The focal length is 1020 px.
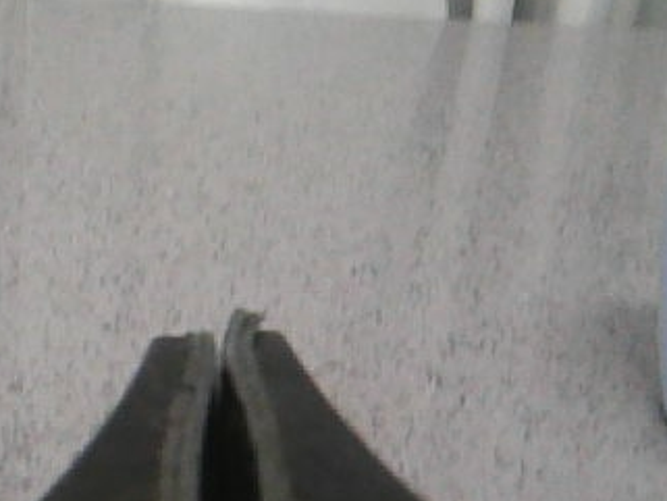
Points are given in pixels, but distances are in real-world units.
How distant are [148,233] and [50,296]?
0.05 meters

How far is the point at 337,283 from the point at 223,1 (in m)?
0.38

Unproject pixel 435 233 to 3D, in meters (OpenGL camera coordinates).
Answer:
(0.036, 0.006, -0.375)

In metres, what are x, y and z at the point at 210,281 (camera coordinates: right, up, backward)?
(-0.039, -0.010, -0.326)

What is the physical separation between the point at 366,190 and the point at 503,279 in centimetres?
7.7

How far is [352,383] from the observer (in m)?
0.28

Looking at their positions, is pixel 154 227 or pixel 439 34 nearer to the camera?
pixel 154 227

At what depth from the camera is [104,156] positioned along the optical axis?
41.0cm

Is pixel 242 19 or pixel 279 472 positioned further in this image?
pixel 242 19

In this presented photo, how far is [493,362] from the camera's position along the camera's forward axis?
0.989 feet

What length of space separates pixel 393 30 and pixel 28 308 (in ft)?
1.27

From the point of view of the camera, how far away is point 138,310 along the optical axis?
306 millimetres

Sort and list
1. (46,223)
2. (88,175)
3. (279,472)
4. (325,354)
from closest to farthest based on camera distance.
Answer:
(279,472) < (325,354) < (46,223) < (88,175)

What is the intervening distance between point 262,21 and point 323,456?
22.30 inches

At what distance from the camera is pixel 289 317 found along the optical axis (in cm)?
31.2

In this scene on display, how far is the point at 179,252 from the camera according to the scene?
0.34m

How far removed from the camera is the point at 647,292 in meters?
0.35

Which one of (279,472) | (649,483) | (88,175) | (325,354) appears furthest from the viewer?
(88,175)

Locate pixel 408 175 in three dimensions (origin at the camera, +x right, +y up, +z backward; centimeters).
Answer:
(3.0, 3.1, -42.1)

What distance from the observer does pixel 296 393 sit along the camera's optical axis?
99mm

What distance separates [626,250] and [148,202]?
0.565 ft

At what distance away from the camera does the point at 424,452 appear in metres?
0.26
